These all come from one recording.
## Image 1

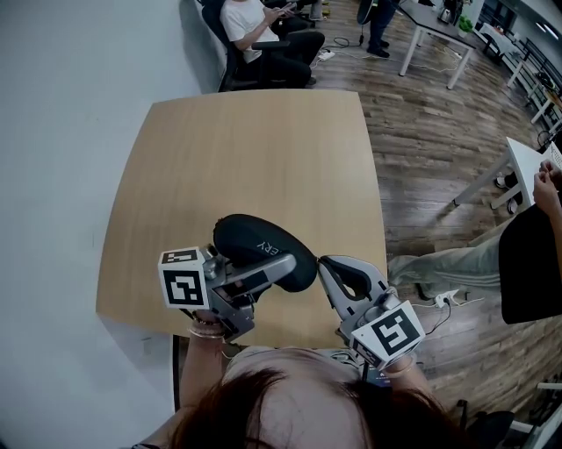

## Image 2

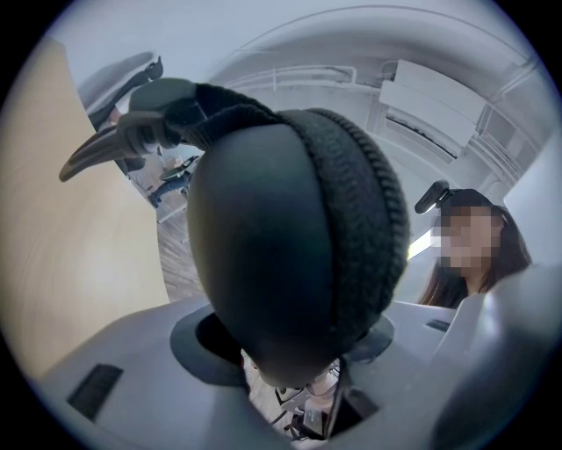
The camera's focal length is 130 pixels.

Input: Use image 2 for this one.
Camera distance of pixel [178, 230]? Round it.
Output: 244 centimetres.
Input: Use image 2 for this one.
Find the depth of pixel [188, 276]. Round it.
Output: 181 centimetres.
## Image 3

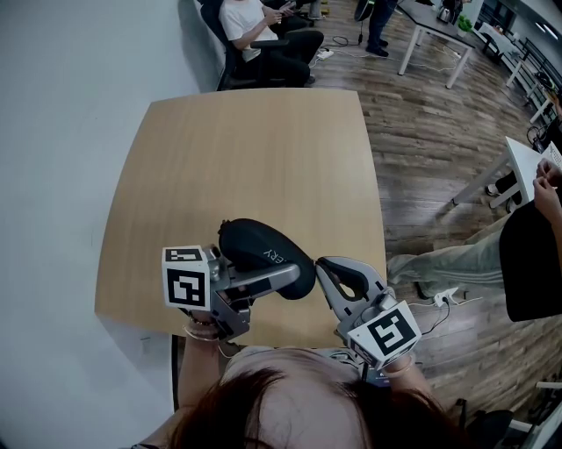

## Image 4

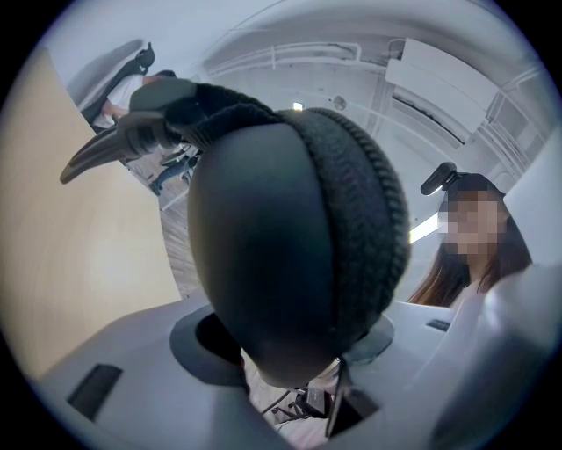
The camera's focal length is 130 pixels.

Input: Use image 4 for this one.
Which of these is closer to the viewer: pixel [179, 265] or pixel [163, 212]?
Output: Pixel [179, 265].
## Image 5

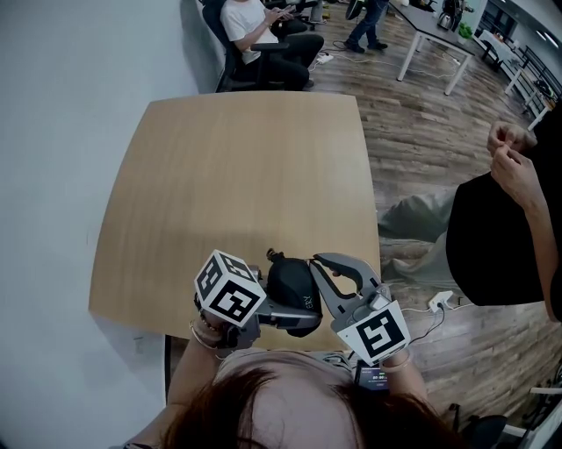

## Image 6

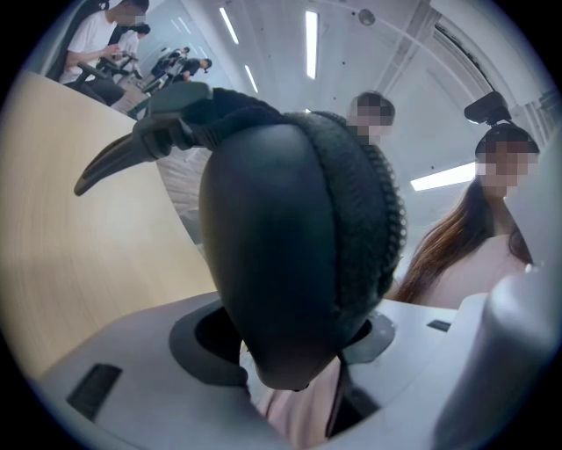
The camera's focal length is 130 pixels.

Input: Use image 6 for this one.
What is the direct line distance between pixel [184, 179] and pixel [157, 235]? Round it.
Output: 210 centimetres.
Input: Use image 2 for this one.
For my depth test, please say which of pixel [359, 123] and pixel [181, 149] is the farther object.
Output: Pixel [181, 149].
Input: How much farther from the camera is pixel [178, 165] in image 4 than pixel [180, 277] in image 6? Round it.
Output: 168 centimetres.
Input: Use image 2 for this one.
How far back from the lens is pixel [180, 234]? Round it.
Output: 245 centimetres.
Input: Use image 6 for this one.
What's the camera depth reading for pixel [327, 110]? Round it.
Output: 294 centimetres.
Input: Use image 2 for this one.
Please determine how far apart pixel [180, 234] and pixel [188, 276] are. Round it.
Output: 111 centimetres.
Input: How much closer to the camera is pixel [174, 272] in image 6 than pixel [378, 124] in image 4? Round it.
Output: 119 centimetres.
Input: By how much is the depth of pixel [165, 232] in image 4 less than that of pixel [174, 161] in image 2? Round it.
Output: 173 centimetres.
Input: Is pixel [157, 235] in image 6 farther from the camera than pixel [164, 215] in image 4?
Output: No.
